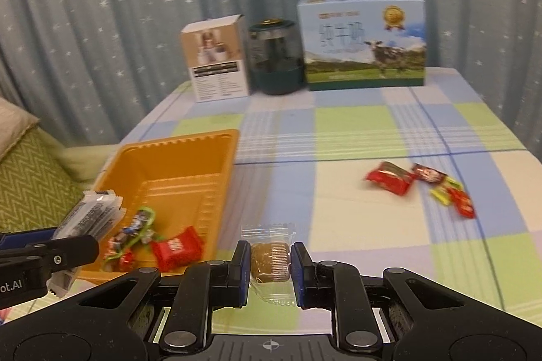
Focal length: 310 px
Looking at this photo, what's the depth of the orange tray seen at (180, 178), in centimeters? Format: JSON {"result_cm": 50.6}
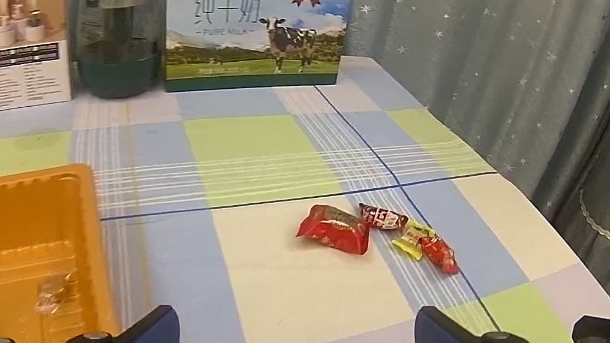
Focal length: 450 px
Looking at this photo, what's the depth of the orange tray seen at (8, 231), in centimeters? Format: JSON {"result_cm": 34.7}
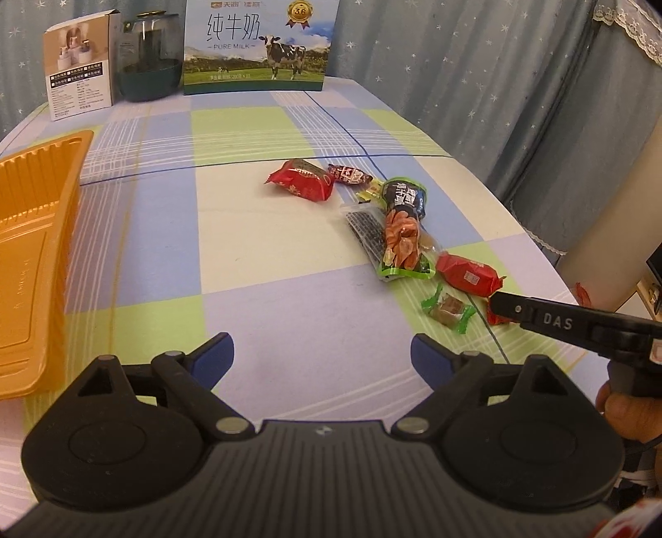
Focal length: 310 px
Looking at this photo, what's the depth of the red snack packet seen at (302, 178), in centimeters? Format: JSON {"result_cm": 29.5}
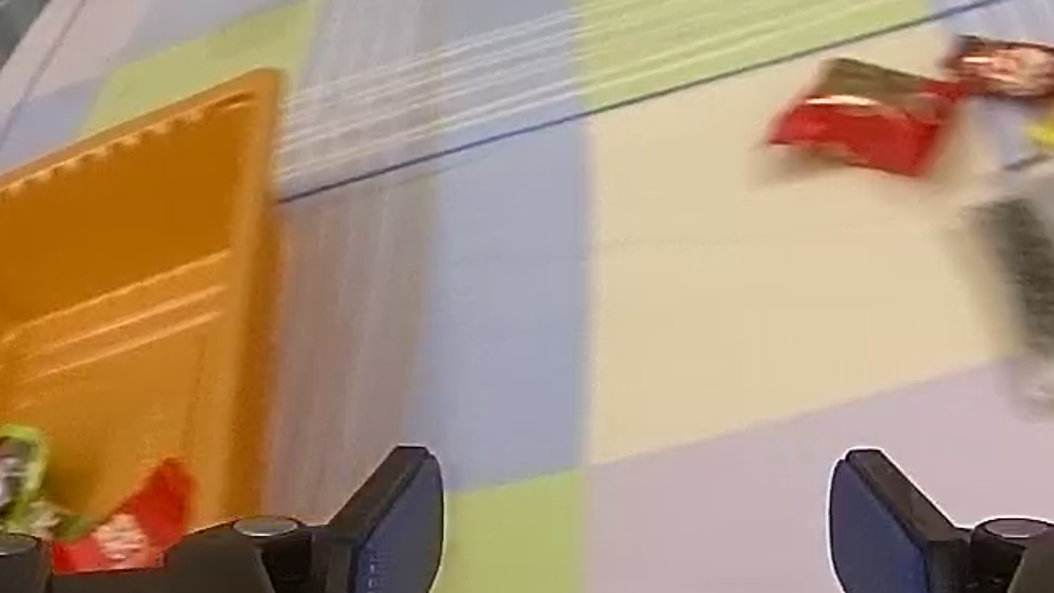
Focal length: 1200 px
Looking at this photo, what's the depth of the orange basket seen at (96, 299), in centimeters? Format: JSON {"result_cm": 50.9}
